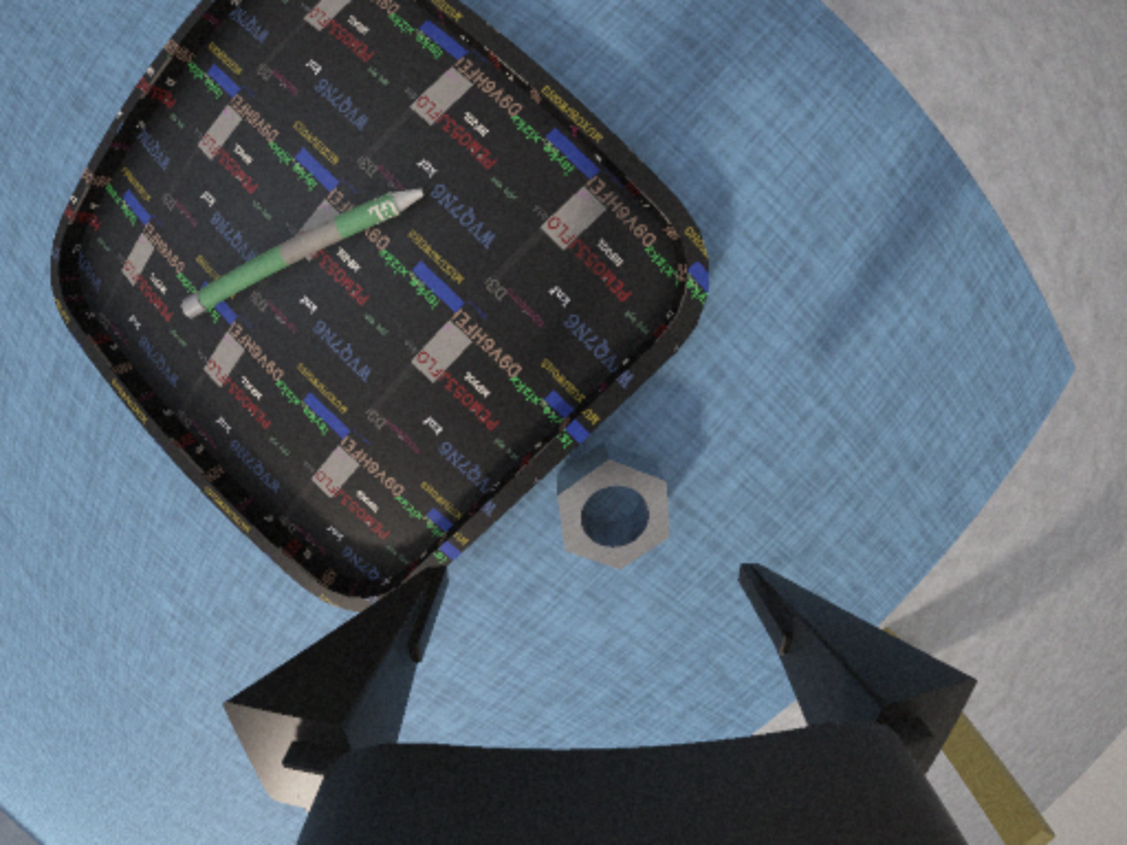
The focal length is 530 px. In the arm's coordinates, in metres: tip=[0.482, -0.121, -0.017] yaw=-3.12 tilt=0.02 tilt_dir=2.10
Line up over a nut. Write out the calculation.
Nut: at (619, 533)
Going straight down, the gripper lands at: (587, 511)
Gap right in the image ≈ 0.010 m
Gap up in the image ≈ -0.003 m
Image right, in the arm's axes = (cos(yaw), sin(yaw)) = (cos(-3.12), sin(-3.12)) = (-1.000, -0.022)
Image up, in the arm's axes = (-sin(yaw), cos(yaw)) = (0.022, -1.000)
Move = gap right · image right + gap up · image up = 0.010 · (-1.000, -0.022) + (-0.003) · (0.022, -1.000) = (-0.010, 0.003) m
Target = tip + move = (0.482, -0.121) + (-0.010, 0.003) = (0.472, -0.118) m
Length of the move = √((-0.010)² + 0.003²) = 0.010 m
Lined up before the move (within 0.02 m)? 0.010 < 0.02, so yes
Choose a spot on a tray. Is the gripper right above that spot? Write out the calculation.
Tray: at (384, 320)
Going straight down, the gripper lands at: (587, 511)
Gap right in the image ≈ -0.063 m
Gap up in the image ≈ 0.063 m
Image right, in the arm's axes = (cos(yaw), sin(yaw)) = (cos(-3.12), sin(-3.12)) = (-1.000, -0.022)
Image up, in the arm's axes = (-sin(yaw), cos(yaw)) = (0.022, -1.000)
Move = gap right · image right + gap up · image up = -0.063 · (-1.000, -0.022) + 0.063 · (0.022, -1.000) = (0.064, -0.062) m
Target = tip + move = (0.482, -0.121) + (0.064, -0.062) = (0.546, -0.183) m
Length of the move = √(0.064² + (-0.062)²) = 0.089 m
Lined up (within 0.02 m)? 0.089 ≥ 0.02, so no
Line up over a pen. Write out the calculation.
Pen: at (300, 247)
Going straight down, the gripper lands at: (587, 511)
Gap right in the image ≈ -0.086 m
Gap up in the image ≈ 0.087 m
Image right, in the arm's axes = (cos(yaw), sin(yaw)) = (cos(-3.12), sin(-3.12)) = (-1.000, -0.022)
Image up, in the arm's axes = (-sin(yaw), cos(yaw)) = (0.022, -1.000)
Move = gap right · image right + gap up · image up = -0.086 · (-1.000, -0.022) + 0.087 · (0.022, -1.000) = (0.088, -0.085) m
Target = tip + move = (0.482, -0.121) + (0.088, -0.085) = (0.570, -0.206) m
Length of the move = √(0.088² + (-0.085)²) = 0.122 m
Lined up before the move (within 0.02 m)? 0.122 ≥ 0.02, so no
